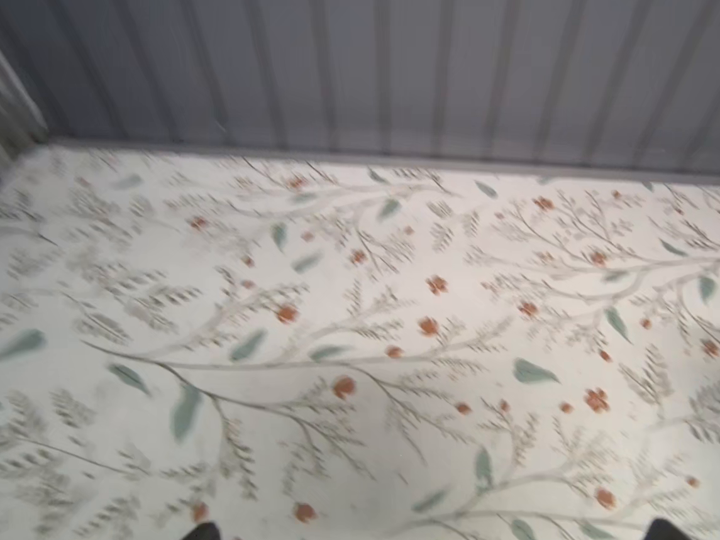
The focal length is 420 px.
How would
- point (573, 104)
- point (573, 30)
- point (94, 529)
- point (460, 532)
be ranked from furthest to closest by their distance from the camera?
point (573, 104), point (573, 30), point (94, 529), point (460, 532)

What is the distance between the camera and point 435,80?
42.5 centimetres

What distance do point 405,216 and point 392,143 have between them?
12.3 centimetres

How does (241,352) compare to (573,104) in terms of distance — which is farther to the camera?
(573,104)

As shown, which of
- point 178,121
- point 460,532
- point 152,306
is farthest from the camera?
point 178,121

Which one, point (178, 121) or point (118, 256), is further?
point (178, 121)

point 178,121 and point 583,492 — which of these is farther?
point 178,121

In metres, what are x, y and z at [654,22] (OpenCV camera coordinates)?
(0.264, -0.207, 0.356)

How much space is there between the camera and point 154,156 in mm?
468

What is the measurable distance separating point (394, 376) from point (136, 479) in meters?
0.159

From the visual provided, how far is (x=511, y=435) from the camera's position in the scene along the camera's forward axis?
0.252 metres

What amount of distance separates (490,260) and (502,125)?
0.171 m

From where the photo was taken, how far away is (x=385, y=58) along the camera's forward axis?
41.9 centimetres

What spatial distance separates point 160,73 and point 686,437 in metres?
0.538

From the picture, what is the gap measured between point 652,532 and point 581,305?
262 millimetres

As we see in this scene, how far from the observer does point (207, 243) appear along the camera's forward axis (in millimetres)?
384

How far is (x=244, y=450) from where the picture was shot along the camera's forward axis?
0.866 feet

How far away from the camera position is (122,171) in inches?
17.81

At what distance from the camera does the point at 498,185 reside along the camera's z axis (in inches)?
16.31

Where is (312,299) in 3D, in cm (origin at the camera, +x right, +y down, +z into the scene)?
(-3.4, 2.3, 33.7)

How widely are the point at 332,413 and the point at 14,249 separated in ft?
0.972

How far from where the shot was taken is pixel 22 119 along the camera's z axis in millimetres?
507

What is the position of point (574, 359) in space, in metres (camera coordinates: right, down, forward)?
(0.156, 0.061, 0.283)
